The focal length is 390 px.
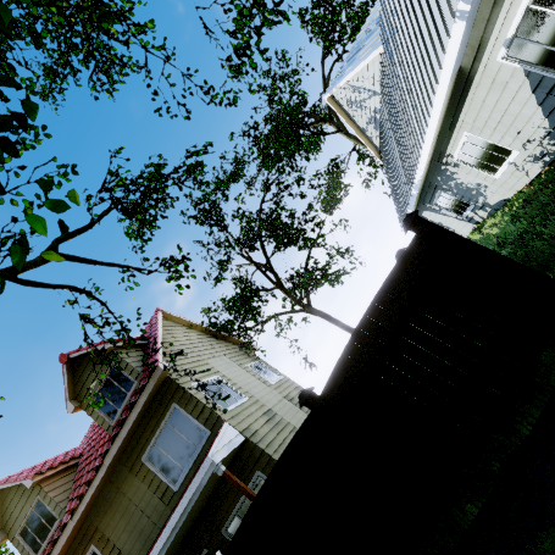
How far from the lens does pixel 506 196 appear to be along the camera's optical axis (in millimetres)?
12916

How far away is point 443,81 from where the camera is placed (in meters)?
8.16

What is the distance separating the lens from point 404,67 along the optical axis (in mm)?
10992

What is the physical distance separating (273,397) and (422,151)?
987 cm

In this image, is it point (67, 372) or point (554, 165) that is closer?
point (554, 165)

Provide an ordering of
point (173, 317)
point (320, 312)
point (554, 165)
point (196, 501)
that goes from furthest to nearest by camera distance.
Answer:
point (320, 312) > point (173, 317) > point (554, 165) > point (196, 501)

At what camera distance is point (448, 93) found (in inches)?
346

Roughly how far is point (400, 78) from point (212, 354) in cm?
1165

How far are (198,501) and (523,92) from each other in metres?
11.3

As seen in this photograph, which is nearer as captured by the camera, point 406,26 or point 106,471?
point 406,26

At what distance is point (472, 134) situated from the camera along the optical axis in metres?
10.5

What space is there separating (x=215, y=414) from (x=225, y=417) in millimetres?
295

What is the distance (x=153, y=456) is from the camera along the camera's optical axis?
11350mm

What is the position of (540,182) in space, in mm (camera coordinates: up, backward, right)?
(2397, -10210, 6562)

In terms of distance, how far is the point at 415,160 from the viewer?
13129 millimetres

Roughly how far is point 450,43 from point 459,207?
10.1m

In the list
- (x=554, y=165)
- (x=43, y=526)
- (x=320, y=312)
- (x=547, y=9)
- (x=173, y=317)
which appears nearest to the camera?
(x=547, y=9)

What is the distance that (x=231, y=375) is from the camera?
14.5m

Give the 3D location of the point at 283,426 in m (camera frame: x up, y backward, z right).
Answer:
(-4.81, -12.79, 0.15)

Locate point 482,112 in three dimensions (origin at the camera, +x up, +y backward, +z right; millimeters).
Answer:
(3856, -9379, 4748)

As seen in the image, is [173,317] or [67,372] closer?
[67,372]

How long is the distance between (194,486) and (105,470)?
3.97 m

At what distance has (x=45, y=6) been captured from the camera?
766cm
